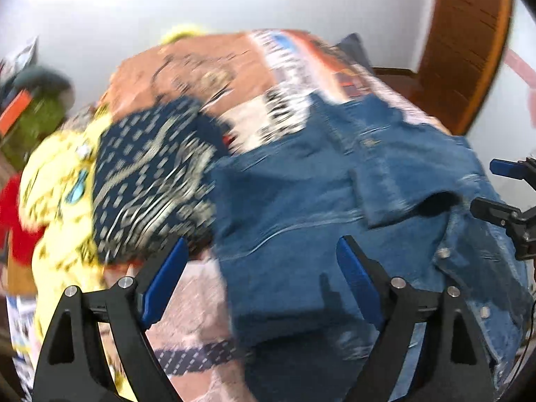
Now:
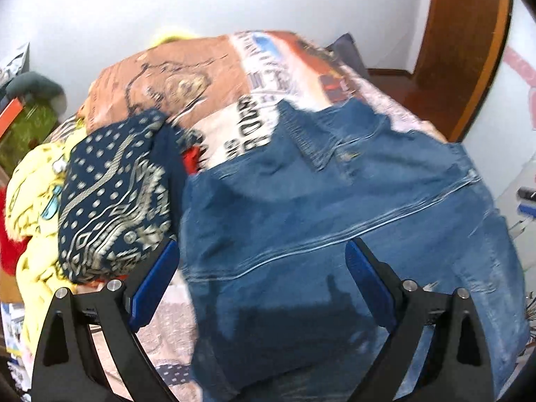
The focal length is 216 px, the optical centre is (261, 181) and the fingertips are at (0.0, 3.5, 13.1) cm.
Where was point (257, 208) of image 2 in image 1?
[293, 186]
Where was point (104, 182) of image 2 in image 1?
[146, 161]
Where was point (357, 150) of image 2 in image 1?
[377, 138]
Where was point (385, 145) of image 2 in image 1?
[401, 135]
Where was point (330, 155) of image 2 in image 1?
[355, 141]
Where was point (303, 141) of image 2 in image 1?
[332, 129]
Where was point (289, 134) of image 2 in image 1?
[320, 122]
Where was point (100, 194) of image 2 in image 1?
[143, 173]
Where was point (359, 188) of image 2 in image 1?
[380, 171]
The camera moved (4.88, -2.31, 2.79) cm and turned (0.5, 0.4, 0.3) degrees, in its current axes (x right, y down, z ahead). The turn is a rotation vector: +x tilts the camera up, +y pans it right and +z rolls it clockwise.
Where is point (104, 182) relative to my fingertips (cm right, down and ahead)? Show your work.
In image 1: (146, 161)
Lens distortion: too large to triangulate
Estimated depth ≈ 22.3 cm
Right of the camera ≈ -20.1 cm
Down from the camera ≈ 0.1 cm
From the fingertips = (right, down, depth) - fingertips = (-20.1, 0.1, 22.3) - (0.0, 3.5, 13.1) = (-20.1, -3.4, 9.2) cm
Between the fingers? no
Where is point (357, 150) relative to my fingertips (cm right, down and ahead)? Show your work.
In image 1: (377, 138)
Lens distortion: too large to triangulate
Estimated depth ≈ 28.0 cm
Right of the camera ≈ 13.4 cm
Down from the camera ≈ -4.5 cm
From the fingertips = (right, down, depth) - fingertips = (13.4, -4.5, 28.0) - (0.0, 3.5, 13.1) = (13.4, -8.0, 14.9) cm
Between the fingers? no
